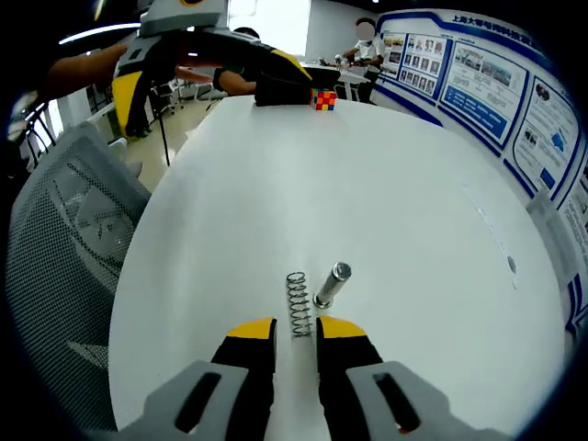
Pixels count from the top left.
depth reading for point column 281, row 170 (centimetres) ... 25.8
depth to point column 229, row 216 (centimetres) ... 20.0
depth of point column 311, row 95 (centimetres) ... 44.7
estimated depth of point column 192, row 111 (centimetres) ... 265.4
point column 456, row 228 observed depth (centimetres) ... 22.1
